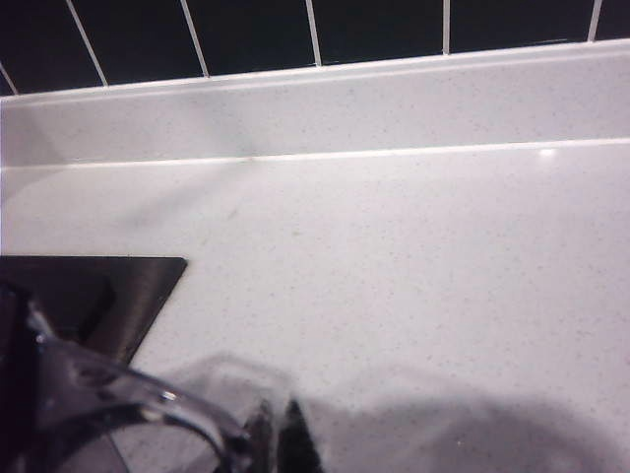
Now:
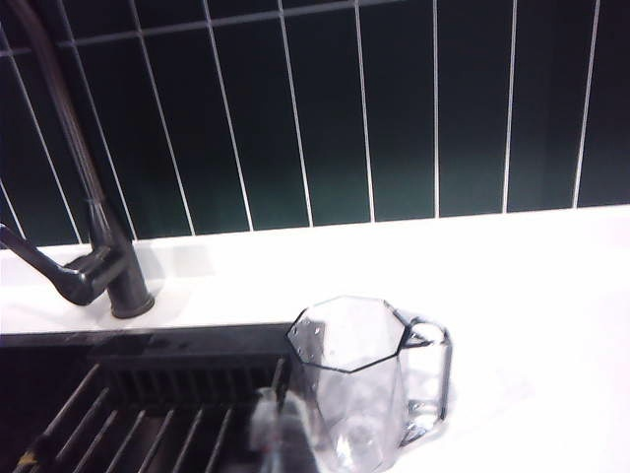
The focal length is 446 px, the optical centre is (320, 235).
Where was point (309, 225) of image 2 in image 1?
[202, 73]
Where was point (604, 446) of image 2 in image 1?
out of view
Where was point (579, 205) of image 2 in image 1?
out of view
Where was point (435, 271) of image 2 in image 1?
[433, 164]
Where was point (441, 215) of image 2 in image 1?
[454, 47]
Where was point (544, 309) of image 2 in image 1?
out of view
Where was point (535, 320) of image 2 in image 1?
out of view
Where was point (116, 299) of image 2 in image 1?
out of view
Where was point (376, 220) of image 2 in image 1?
[324, 60]
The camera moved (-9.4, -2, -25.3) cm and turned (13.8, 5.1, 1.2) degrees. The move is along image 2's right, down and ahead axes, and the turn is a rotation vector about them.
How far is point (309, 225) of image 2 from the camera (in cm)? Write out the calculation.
In image 1: (202, 73)
Lens distortion: small
Corrected for the turn = (202, 73) rotated by (-13.8, -5.1, -1.2) degrees = (164, 187)
Disparity in x = 164 − 309 = -145 px
Pixels from centre = 164 − 320 = -156 px
Depth = (focal length × move right − pixels from centre × move ahead) ÷ disparity = (446 × (-9.4) − (-156) × (-25.3)) ÷ (-145) = (-4192.4 − 3946.8) ÷ (-145) = -8139.2 ÷ (-145) = 56.1 cm
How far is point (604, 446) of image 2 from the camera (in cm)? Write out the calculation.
In image 1: out of view, so can't triangulate
Depth by eye ≈ 30.5 cm
